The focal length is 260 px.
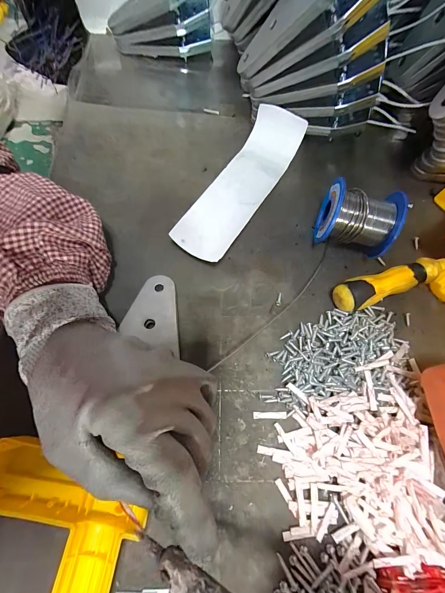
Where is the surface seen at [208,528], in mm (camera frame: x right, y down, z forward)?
(-6, 106, 120)

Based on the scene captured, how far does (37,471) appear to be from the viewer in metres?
0.20

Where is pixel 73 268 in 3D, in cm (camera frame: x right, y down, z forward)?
(-11.6, -2.2, 20.5)

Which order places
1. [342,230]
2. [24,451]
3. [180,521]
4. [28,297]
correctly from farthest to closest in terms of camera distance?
1. [342,230]
2. [24,451]
3. [28,297]
4. [180,521]

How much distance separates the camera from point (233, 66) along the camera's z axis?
38.9 centimetres

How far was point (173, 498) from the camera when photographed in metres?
0.12

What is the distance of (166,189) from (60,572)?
331 millimetres

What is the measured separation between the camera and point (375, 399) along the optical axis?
22.1 cm

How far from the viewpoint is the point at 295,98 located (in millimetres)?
297

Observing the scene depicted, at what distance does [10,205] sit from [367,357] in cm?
32.4

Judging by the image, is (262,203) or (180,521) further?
(262,203)

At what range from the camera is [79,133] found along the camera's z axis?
1.011 feet

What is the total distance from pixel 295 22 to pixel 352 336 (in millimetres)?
292

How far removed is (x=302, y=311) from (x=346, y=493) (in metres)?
0.15

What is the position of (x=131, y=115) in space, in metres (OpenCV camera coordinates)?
(-0.114, -0.228, 0.330)

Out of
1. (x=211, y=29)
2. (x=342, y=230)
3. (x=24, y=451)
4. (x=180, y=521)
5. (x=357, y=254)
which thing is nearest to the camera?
(x=180, y=521)

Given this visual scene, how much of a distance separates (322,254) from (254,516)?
243mm

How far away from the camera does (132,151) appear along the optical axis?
1.026ft

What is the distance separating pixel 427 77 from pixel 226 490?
45.2 centimetres

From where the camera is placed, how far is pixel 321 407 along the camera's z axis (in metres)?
0.22

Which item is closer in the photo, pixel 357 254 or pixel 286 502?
pixel 286 502

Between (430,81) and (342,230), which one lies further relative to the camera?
(430,81)

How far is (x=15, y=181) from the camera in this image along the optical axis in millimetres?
218
